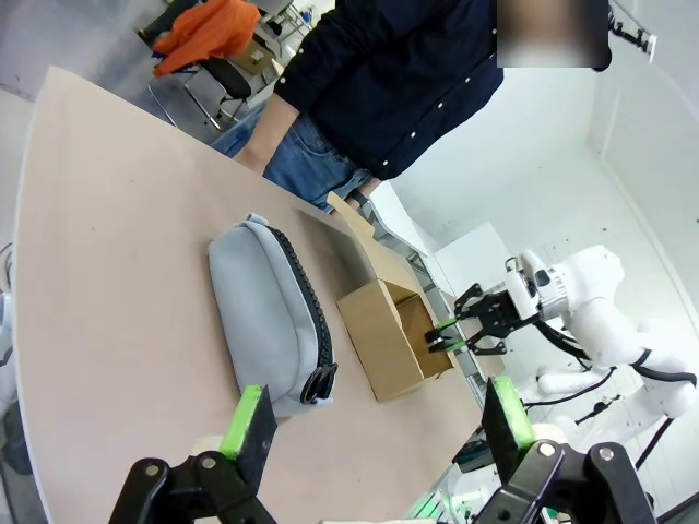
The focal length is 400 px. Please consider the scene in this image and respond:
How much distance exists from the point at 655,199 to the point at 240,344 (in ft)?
11.800

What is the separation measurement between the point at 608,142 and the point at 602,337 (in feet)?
10.082

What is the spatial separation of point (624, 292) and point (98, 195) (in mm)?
3793

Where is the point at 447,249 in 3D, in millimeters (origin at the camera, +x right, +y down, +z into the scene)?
(659, -125, 2623)

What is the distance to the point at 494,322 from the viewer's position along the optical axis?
25.17 inches

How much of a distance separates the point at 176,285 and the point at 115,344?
0.107 m

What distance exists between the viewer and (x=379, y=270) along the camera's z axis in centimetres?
66.5

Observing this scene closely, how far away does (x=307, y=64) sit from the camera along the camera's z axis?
0.687m

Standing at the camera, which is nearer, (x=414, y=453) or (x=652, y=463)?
(x=414, y=453)

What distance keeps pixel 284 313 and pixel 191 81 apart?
8.513ft

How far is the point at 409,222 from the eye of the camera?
184.3 centimetres

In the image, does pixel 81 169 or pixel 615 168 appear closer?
pixel 81 169

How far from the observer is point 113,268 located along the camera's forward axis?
0.999 ft

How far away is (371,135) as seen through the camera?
80.4 cm

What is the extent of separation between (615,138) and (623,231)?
2.938ft

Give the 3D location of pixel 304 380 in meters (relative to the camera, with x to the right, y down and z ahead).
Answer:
(-0.040, 0.098, 0.336)

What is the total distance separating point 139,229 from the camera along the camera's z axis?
356 millimetres

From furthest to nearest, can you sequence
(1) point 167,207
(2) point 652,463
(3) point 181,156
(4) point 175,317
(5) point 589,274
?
(2) point 652,463
(5) point 589,274
(3) point 181,156
(1) point 167,207
(4) point 175,317

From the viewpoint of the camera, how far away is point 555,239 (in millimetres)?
3319

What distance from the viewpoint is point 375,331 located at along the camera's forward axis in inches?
24.66

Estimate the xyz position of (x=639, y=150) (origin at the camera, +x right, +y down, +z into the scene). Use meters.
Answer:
(2.284, -0.930, 2.439)

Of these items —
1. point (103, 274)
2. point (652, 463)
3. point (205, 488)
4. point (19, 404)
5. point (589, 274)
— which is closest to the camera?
point (205, 488)
